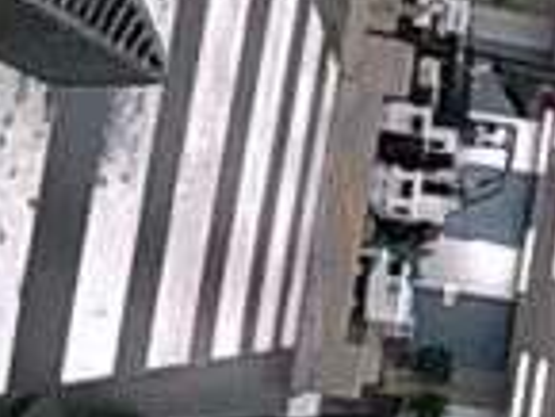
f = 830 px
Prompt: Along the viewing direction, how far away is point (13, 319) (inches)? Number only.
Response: 92.0

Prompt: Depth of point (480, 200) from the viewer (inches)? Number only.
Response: 439.2

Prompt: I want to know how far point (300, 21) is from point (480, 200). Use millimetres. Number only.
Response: 6665

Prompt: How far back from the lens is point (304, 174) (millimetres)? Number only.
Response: 5945

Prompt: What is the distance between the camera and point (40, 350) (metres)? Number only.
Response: 2.496

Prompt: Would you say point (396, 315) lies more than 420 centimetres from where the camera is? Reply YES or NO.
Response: YES

